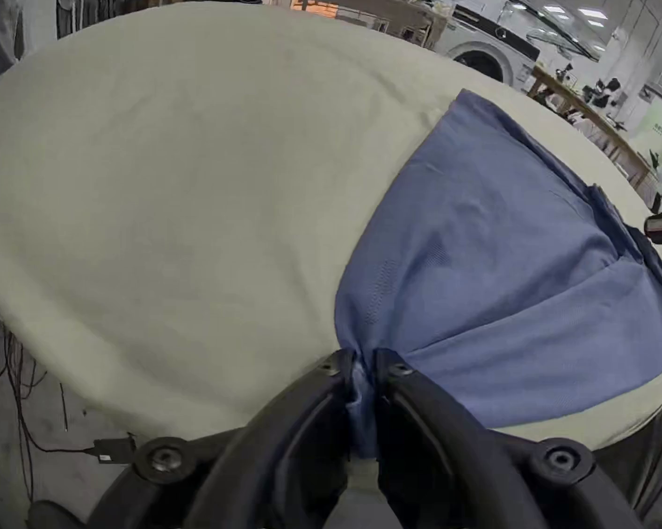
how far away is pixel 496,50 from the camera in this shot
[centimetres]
94.4 centimetres.
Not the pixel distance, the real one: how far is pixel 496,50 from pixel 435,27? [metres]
0.376 metres.
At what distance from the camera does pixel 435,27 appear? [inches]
39.2 inches.
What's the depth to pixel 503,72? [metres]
1.039 metres.
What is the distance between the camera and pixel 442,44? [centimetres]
103.2 centimetres.
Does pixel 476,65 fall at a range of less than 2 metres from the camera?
Yes.
